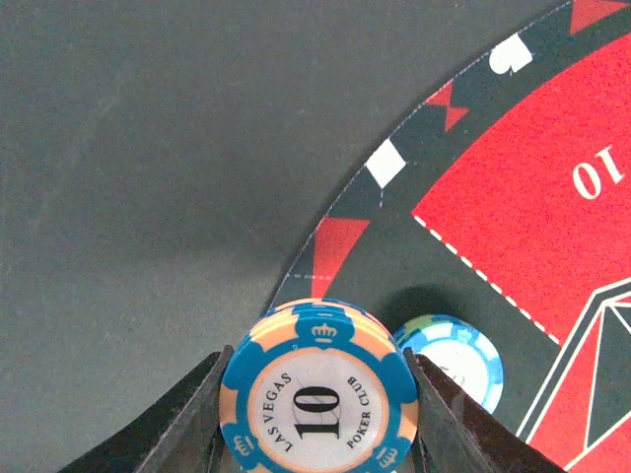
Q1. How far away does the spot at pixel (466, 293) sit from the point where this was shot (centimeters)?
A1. 13.9

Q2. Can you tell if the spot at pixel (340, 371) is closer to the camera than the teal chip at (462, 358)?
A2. yes

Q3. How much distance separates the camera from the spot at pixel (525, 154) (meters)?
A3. 0.137

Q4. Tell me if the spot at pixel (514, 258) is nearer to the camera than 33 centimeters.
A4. yes

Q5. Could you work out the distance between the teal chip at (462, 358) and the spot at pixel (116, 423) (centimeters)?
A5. 12.2

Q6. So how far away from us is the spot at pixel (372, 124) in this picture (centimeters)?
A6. 13.3

